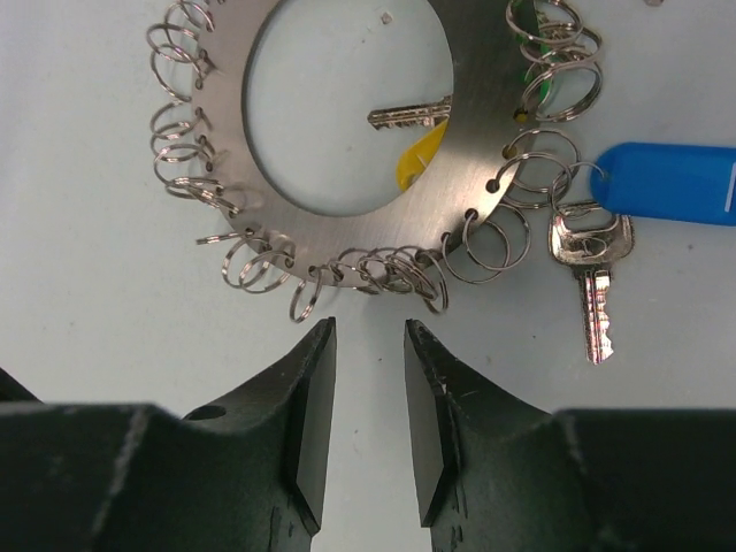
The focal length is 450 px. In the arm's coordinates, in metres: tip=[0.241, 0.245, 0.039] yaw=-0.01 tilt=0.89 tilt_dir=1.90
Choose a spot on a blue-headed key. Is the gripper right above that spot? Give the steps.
Blue-headed key: pixel (673, 184)
Where the gripper would land: (395, 318)
Gap right in the image ≈ 0.090 m
Gap up in the image ≈ 0.046 m
Image right, in the arm's axes = (cos(yaw), sin(yaw)) = (cos(-0.01), sin(-0.01)) = (1.000, -0.010)
Image up, in the arm's axes = (-sin(yaw), cos(yaw)) = (0.010, 1.000)
Move = gap right × image right + gap up × image up = 0.090 × (1.000, -0.010) + 0.046 × (0.010, 1.000) = (0.090, 0.045) m
New position = tip + move = (0.241, 0.245) + (0.090, 0.045) = (0.331, 0.290) m
Distance to move = √(0.090² + 0.045²) = 0.101 m
Lined up (within 0.02 m)? 0.101 ≥ 0.02, so no
